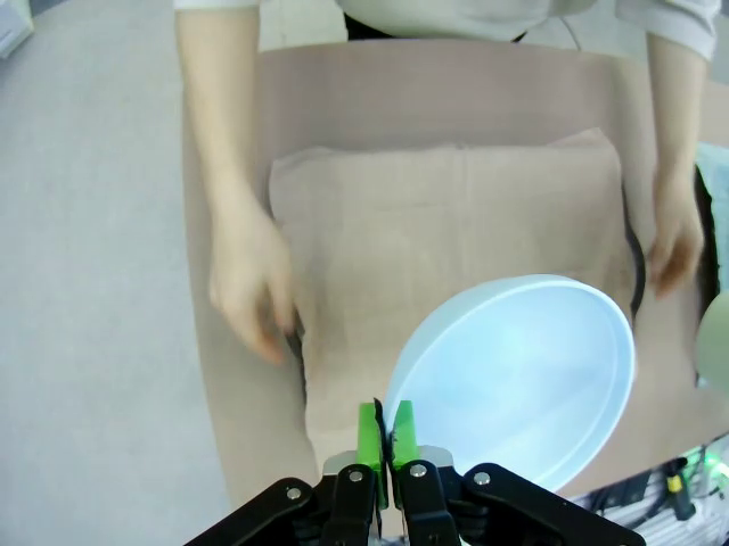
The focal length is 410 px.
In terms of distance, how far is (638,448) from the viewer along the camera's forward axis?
477mm

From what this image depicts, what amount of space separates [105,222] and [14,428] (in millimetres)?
863

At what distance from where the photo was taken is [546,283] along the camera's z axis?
0.413 ft

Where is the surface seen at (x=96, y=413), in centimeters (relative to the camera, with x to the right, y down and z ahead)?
(-85.0, 42.8, 110.8)

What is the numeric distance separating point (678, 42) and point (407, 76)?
0.31 m

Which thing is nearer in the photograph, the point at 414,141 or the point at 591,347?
the point at 591,347

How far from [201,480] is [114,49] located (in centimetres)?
147.2

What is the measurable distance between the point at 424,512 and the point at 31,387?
1.52m

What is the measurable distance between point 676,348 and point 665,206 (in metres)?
0.27

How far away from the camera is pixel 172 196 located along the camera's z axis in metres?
1.11

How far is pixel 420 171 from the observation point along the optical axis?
16.84 inches

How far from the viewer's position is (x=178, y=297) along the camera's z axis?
1.13 meters

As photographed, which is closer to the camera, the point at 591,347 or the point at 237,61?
the point at 591,347

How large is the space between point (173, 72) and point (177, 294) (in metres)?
0.70

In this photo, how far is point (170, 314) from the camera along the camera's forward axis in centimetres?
113.2

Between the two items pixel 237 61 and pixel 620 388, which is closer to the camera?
pixel 620 388

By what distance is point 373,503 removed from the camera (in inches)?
3.59

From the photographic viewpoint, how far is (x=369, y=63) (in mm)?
425

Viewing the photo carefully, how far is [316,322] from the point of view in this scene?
0.42 m

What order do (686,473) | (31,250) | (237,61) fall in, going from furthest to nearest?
(31,250)
(686,473)
(237,61)

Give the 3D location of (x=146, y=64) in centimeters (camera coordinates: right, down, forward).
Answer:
(-68.8, -70.7, 109.1)

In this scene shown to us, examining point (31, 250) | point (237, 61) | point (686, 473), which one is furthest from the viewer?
point (31, 250)

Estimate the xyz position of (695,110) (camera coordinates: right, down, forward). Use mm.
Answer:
(339, -172, 289)
